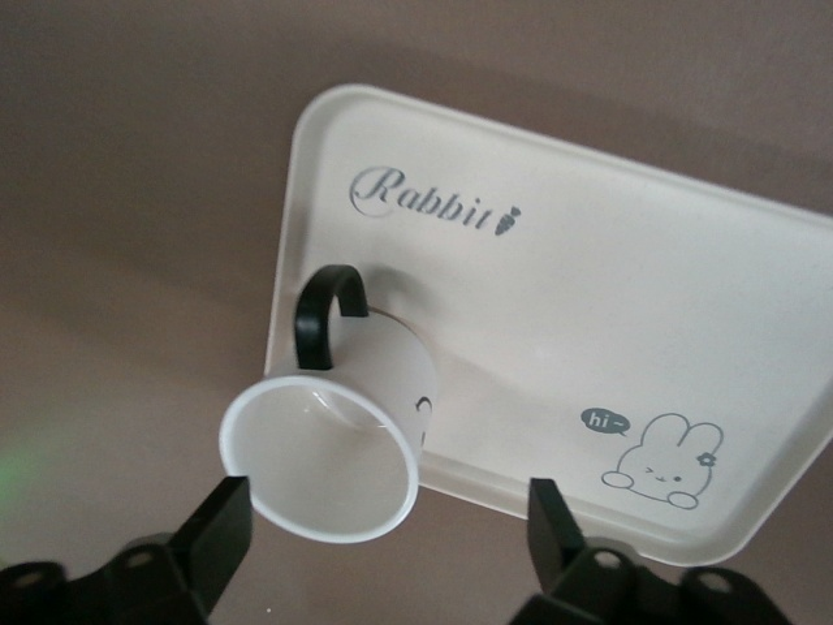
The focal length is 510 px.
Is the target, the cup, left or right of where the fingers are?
left

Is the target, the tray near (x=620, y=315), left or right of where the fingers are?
right

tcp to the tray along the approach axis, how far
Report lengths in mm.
105

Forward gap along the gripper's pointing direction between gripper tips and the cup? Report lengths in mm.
135

